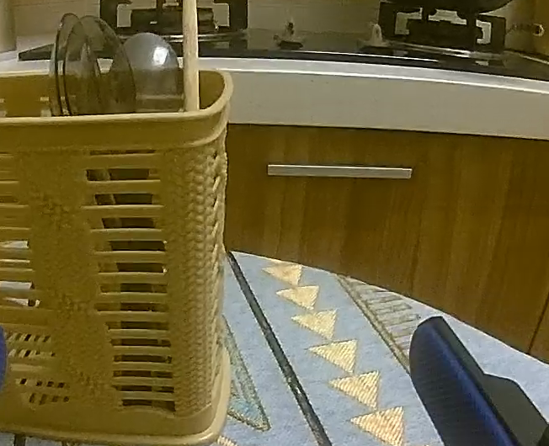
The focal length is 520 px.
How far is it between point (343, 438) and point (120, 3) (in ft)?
2.303

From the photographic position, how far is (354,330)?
288 millimetres

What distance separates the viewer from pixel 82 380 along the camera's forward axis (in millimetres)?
189

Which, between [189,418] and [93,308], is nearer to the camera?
[93,308]

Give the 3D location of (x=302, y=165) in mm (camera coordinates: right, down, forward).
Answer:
(27, -55, 497)

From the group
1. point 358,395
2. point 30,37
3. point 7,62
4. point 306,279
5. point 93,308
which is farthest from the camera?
point 30,37

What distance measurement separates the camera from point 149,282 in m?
0.170

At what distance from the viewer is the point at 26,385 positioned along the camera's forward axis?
7.49 inches

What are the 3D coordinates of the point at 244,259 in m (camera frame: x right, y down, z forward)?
(-0.020, 0.025, 0.351)

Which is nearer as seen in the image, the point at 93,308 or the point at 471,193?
the point at 93,308

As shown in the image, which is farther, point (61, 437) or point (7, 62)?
point (7, 62)

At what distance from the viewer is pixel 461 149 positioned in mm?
499

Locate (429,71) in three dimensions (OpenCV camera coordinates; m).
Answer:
(0.167, -0.156, 0.516)

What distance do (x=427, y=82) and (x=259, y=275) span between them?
0.845 feet

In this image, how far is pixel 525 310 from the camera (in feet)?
1.975

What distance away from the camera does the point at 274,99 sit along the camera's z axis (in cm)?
46.1

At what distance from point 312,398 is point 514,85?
0.400 m

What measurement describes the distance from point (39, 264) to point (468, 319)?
0.550 meters

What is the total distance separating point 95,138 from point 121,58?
6.0 cm

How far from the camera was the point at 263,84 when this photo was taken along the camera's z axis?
0.455 metres

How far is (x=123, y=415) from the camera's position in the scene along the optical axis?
7.85 inches

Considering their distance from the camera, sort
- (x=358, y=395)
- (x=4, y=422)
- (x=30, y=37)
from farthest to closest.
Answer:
(x=30, y=37) → (x=358, y=395) → (x=4, y=422)

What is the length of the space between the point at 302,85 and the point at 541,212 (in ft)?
1.038
